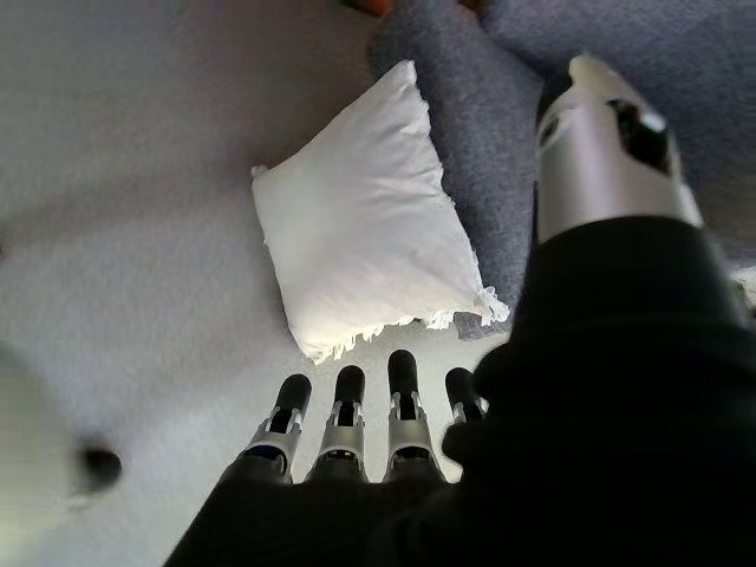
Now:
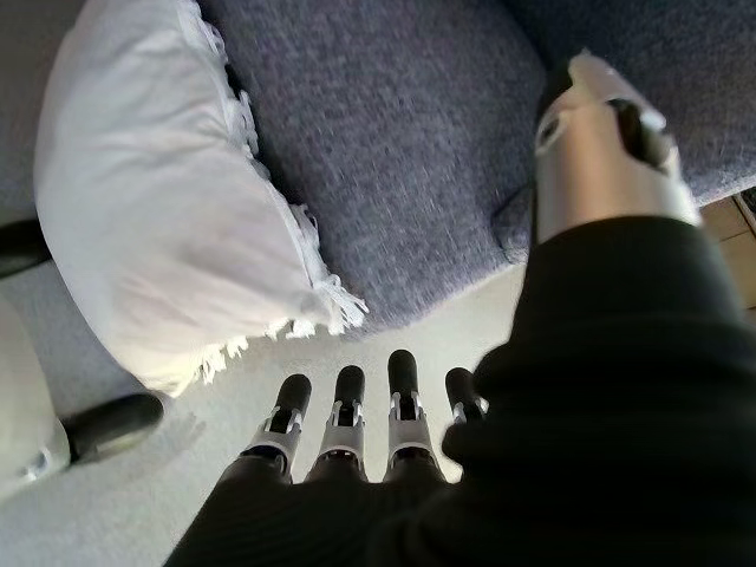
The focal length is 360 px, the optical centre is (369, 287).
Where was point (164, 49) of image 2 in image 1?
[414, 132]
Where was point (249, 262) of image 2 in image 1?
[448, 269]
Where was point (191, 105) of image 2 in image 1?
[429, 170]
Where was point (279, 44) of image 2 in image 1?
[477, 141]
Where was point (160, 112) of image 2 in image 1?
[410, 171]
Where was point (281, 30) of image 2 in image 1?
[479, 133]
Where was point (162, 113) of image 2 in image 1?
[411, 172]
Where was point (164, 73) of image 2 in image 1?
[416, 149]
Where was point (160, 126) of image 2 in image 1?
[408, 179]
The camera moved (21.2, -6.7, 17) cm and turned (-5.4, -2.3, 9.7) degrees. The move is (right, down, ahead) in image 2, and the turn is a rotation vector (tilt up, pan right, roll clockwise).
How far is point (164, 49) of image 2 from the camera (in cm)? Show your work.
In image 1: (414, 132)
Lens distortion: small
With the camera's turn undone = (414, 132) rotated by (5.4, 2.3, -9.7) degrees = (400, 82)
Shift in x = 400 − 164 = 236 px
Pixels from centre = 400 − 369 = 31 px
Depth = (focal length × move right − pixels from centre × move ahead) ÷ shift = (360 × 21.2 − 31 × 17) ÷ 236 = (7632 − 527) ÷ 236 = 7105 ÷ 236 = 30.1 cm
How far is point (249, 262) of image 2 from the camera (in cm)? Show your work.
In image 1: (448, 269)
Lens distortion: small
With the camera's turn undone = (448, 269) rotated by (5.4, 2.3, -9.7) degrees = (457, 220)
Shift in x = 457 − 249 = 208 px
Pixels from centre = 457 − 369 = 88 px
Depth = (focal length × move right − pixels from centre × move ahead) ÷ shift = (360 × 21.2 − 88 × 17) ÷ 208 = (7632 − 1496) ÷ 208 = 6136 ÷ 208 = 29.5 cm
